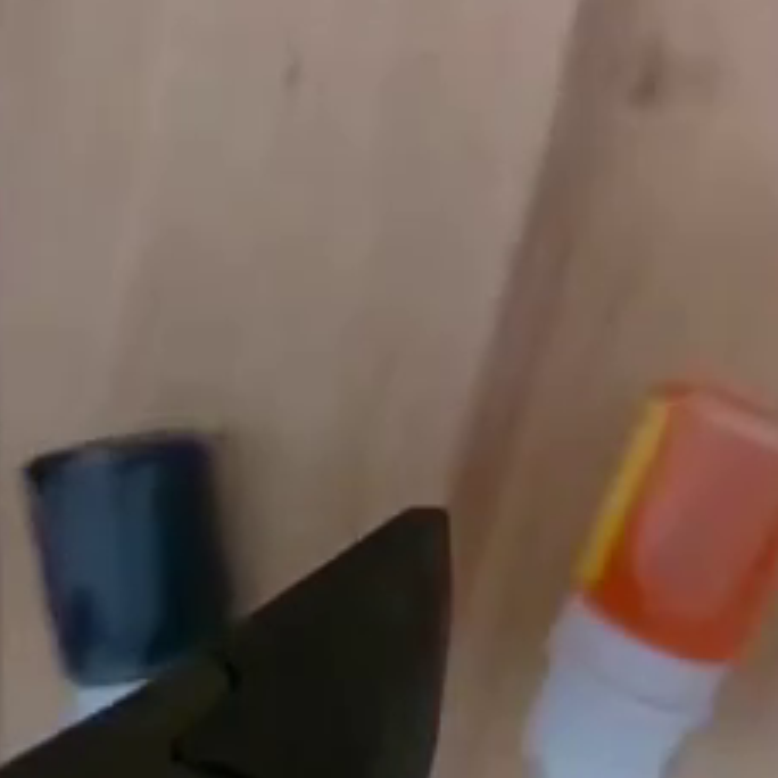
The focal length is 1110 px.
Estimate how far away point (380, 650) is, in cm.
8.1
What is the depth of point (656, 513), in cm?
10.7
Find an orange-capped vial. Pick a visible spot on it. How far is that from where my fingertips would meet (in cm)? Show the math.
Where the fingertips would meet: pixel (660, 568), depth ~ 11.0 cm
Orange-capped vial: pixel (711, 489), depth ~ 10.6 cm
Forward = object depth - fingertip depth = 10.6 - 11.0 = -0.4 cm
Right of the fingertips ~ 0.5 cm
Down from the fingertips ~ -0.8 cm
Total distance = sqrt(forward**2 + right**2 + down**2) = sqrt((-0.4)**2 + 0.5**2 + (-0.8)**2) = 1.0 cm
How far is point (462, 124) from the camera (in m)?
0.122
